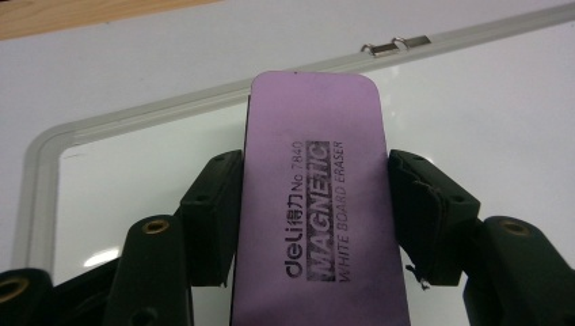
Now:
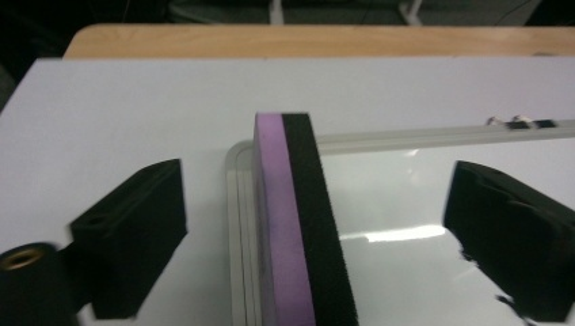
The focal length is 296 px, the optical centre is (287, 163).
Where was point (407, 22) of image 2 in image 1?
out of view
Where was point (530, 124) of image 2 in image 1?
[400, 45]
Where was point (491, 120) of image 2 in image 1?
[365, 46]
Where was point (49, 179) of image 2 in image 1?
out of view
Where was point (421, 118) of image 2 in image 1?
[280, 61]
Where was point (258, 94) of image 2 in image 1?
[91, 67]
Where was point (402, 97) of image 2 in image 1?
[262, 39]
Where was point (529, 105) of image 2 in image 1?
[411, 22]
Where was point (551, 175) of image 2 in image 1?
[414, 102]
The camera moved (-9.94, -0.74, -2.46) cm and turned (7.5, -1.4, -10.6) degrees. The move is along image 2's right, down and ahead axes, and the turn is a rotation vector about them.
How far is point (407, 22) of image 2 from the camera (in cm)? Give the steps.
Same point in image 1: out of view, so can't triangulate
Depth: about 158.4 cm
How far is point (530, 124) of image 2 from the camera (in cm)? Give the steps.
Same point in image 1: (400, 45)
Lens distortion: small
Corrected for the turn = (400, 45) rotated by (-7.5, 1.4, 10.6) degrees = (420, 109)
Disparity in x = 420 - 530 = -110 px
Pixels from centre = 420 - 287 = 133 px
Depth = (focal length * move right - pixels from centre * move ahead) / disparity = (296 * (-9.94) - 133 * (-2.46)) / (-110) = (-2942.24 - (-327.18)) / (-110) = -2615.06 / (-110) = 23.8 cm
